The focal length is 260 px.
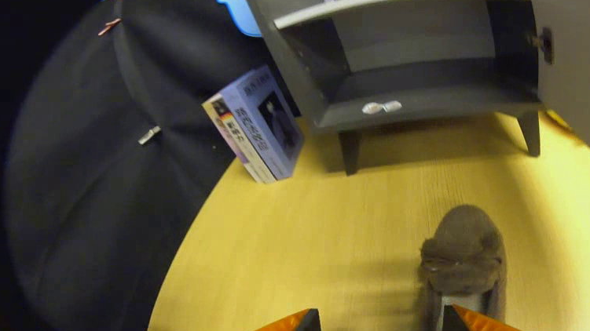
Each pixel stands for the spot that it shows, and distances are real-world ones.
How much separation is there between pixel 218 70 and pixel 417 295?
83.8cm

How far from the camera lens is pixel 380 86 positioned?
418 millimetres

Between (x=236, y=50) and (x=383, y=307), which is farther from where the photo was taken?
(x=236, y=50)

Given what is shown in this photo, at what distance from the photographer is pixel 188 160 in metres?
0.921

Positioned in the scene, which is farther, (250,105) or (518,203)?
(250,105)

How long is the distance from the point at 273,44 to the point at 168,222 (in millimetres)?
812

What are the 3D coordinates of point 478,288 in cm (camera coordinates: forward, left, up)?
(16.3, -16.0, -12.7)

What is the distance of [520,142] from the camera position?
0.313 meters

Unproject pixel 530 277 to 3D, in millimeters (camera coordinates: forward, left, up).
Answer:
(158, -238, -130)

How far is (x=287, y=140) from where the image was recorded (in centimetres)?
52.2

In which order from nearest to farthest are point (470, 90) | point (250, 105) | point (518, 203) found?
point (518, 203)
point (470, 90)
point (250, 105)

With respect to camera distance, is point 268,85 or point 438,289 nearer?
point 438,289

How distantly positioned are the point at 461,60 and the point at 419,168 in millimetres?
302

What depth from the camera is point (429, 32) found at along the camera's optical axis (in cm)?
43.9

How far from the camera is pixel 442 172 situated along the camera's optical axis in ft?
1.120

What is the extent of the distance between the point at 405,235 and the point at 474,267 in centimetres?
11.0

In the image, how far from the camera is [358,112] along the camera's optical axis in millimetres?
357

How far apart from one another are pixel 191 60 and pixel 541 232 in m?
0.984

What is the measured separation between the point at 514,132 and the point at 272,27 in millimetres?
438

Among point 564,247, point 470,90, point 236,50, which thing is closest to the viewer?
point 564,247

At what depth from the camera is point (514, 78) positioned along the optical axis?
291mm

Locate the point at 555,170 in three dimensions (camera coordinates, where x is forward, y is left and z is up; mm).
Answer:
(237, -376, 12)

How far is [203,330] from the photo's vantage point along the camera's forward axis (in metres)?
0.309
